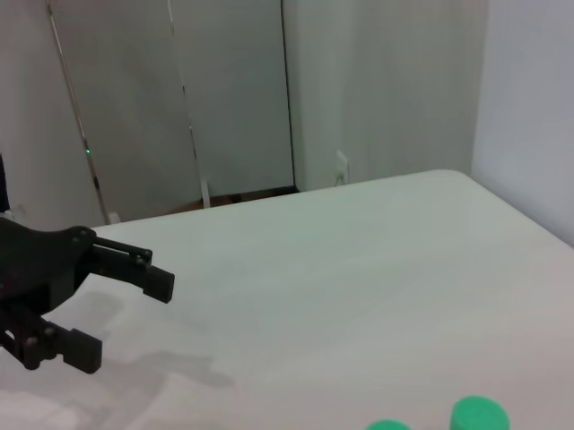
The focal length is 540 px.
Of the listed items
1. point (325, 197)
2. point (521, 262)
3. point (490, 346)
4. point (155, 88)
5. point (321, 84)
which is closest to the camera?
point (490, 346)

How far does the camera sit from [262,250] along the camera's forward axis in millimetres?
579

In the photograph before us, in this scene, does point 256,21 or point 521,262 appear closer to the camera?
point 521,262

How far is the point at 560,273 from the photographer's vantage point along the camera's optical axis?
1.668 ft

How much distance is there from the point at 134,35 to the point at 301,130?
564 millimetres

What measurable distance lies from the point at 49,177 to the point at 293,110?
749 millimetres

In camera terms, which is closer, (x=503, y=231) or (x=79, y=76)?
(x=503, y=231)

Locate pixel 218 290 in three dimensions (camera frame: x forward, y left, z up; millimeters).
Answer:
(518, 71, -71)

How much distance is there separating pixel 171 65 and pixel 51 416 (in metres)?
1.42

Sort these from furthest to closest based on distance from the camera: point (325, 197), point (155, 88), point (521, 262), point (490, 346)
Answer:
point (155, 88) > point (325, 197) > point (521, 262) > point (490, 346)

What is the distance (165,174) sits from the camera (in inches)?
71.87

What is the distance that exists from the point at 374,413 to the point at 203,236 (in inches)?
11.88

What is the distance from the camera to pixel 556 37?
52.4 cm

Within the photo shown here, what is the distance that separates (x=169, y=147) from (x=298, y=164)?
0.43 meters

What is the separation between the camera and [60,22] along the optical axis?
1553 mm

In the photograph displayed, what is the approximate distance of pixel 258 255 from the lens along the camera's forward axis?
569 mm

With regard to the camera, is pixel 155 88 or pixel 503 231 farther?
pixel 155 88

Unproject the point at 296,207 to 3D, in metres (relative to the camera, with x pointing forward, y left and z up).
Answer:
(0.662, -0.004, 0.011)

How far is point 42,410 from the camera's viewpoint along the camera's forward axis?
1.302 ft

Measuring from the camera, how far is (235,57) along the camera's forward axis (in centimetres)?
167.1

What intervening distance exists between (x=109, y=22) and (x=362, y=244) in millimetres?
1305

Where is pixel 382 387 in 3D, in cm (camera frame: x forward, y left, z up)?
(40.3, -6.6, -12.6)

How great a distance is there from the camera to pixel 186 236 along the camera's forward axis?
0.61 m
